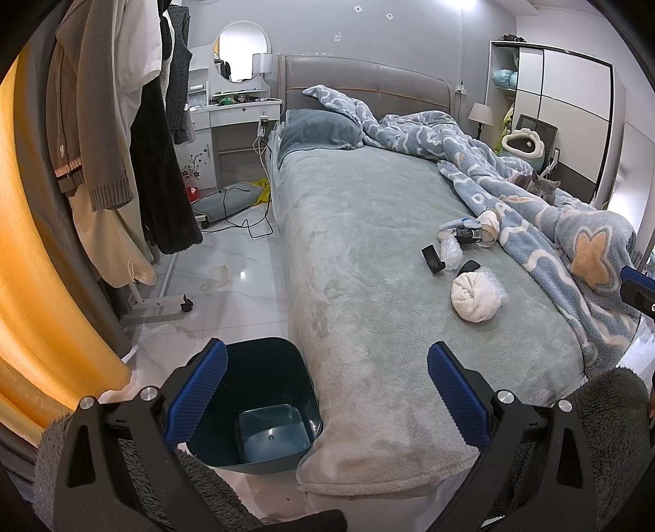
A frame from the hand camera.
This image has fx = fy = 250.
please estimate depth for the dark teal plastic waste bin seen at (x=262, y=409) The camera's distance to the dark teal plastic waste bin seen at (x=262, y=409) comes out to 57.6 centimetres.
Does the gap between the lens and point (x=462, y=425) exceed 4.4 centimetres? yep
Say the depth of point (x=204, y=172). The camera's distance to point (x=204, y=172) comes out to 153.0 centimetres.
I want to know how far point (x=415, y=195) is from the camera. The camera is separated from point (x=415, y=195) by 60.8 centimetres.
i need the depth for point (x=146, y=197) The camera's distance to point (x=146, y=197) comes out to 54.2 centimetres.
